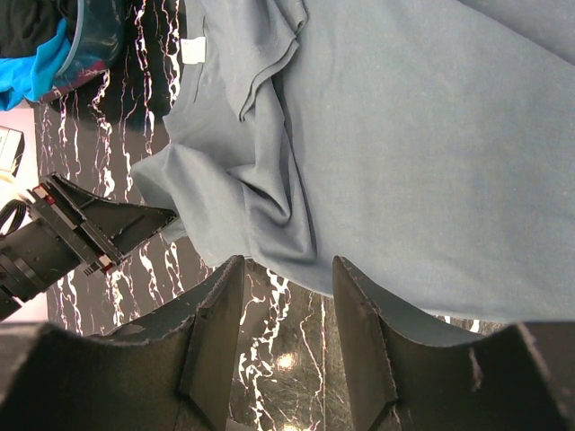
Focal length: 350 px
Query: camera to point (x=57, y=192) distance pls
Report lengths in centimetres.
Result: 30.3 cm
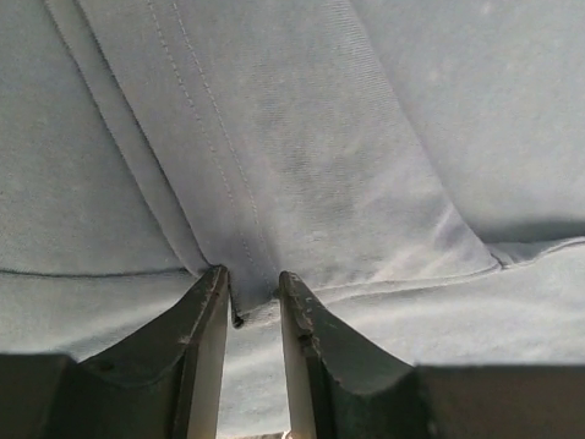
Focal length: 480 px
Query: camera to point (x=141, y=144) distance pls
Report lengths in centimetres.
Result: 12.8 cm
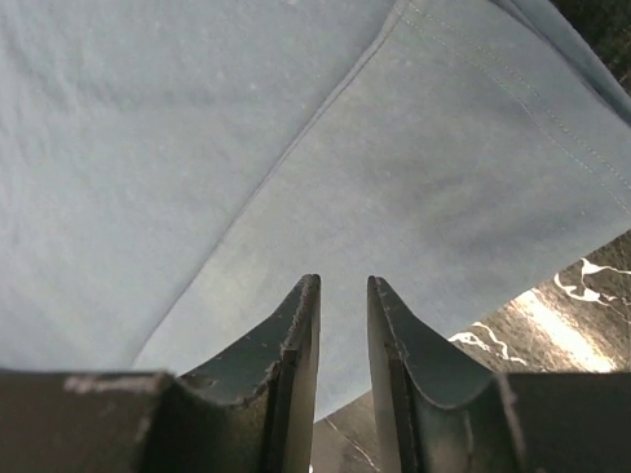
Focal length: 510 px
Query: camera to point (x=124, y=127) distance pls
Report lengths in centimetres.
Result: 30.4 cm
